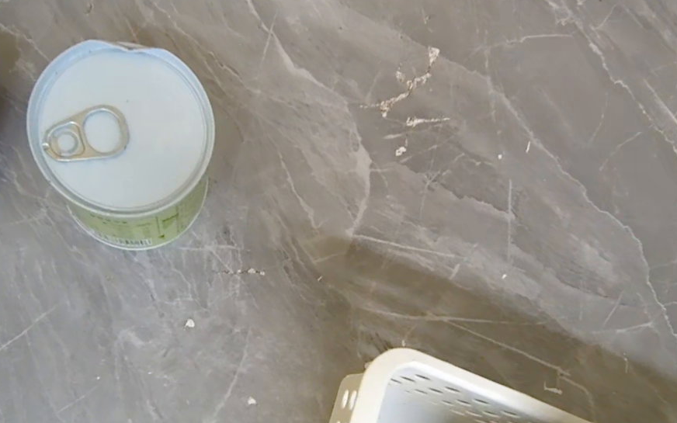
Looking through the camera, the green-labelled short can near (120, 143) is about 0.221 meters away.
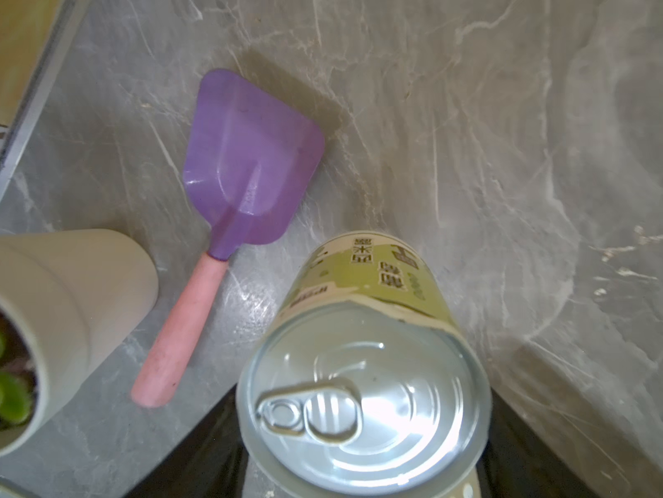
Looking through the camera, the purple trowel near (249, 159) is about 0.173 meters away.
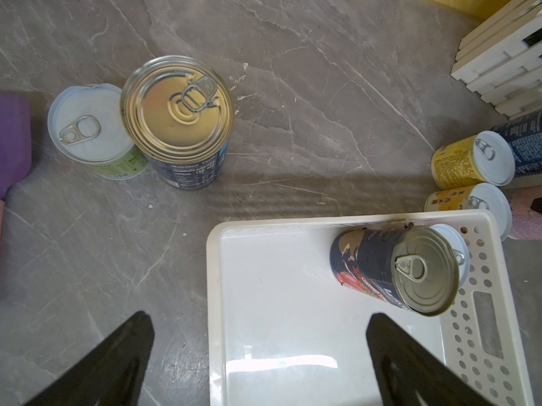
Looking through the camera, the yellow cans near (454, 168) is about 0.354 meters away.
